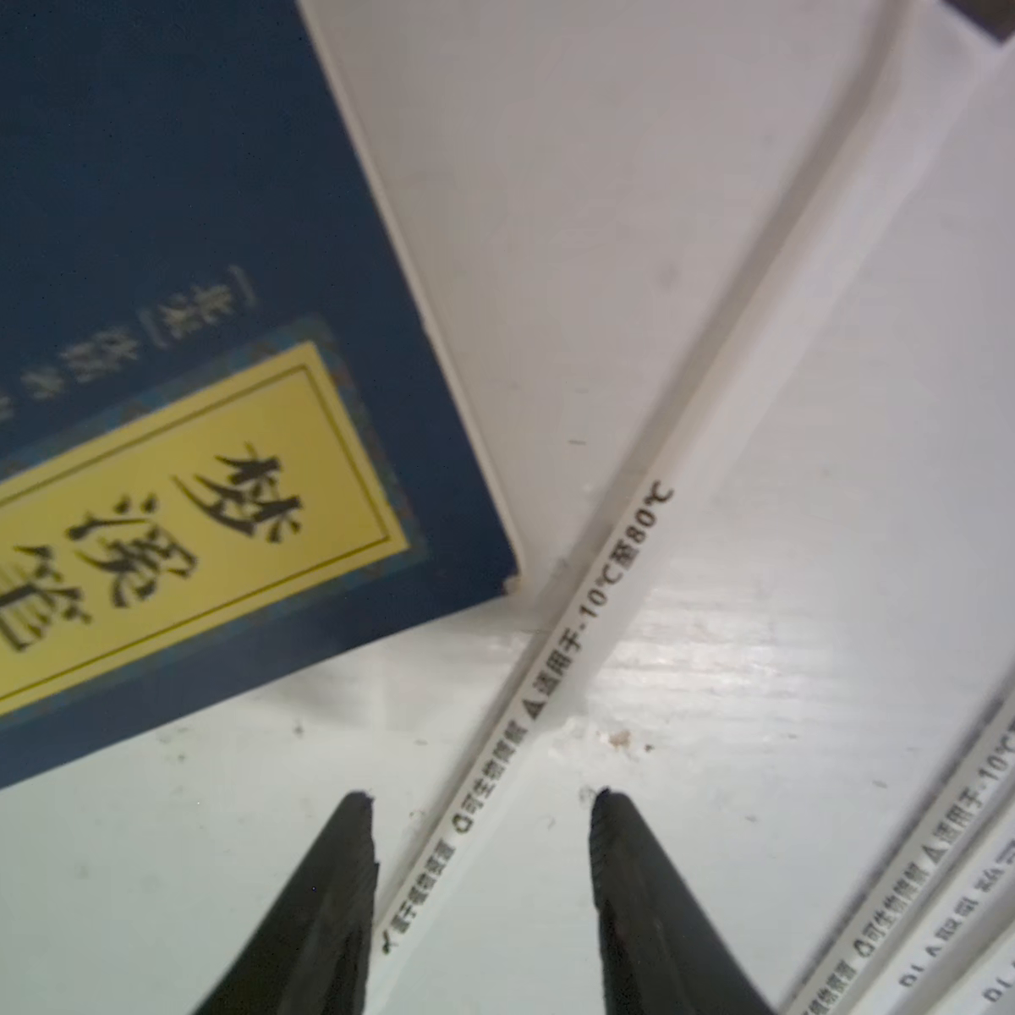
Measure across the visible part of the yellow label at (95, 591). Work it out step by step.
Physical size: about 3.0 cm
Edge pixels: (38, 465), (128, 662)
Size in pixels = sqrt((128 - 38)^2 + (662 - 465)^2) = 217 px
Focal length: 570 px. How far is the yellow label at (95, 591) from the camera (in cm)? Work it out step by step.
Distance = focal length * physical size / size in pixels = 570 * 3.0 / 217 = 7.9 cm
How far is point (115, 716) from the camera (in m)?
0.092
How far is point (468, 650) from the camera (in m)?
0.103
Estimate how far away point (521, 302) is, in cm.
8.2
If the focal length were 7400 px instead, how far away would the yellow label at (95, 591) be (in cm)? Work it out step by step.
Distance = focal length * physical size / size in pixels = 7400 * 3.0 / 217 = 102.3 cm
